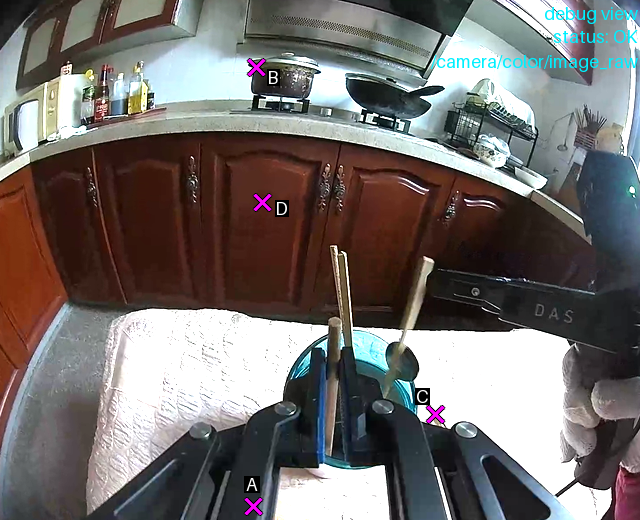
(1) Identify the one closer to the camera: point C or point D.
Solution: point C
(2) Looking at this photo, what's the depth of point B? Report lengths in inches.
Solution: about 29 inches
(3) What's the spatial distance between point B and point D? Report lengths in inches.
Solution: about 20 inches
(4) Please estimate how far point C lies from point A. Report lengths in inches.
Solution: about 14 inches
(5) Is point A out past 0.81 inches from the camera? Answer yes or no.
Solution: yes
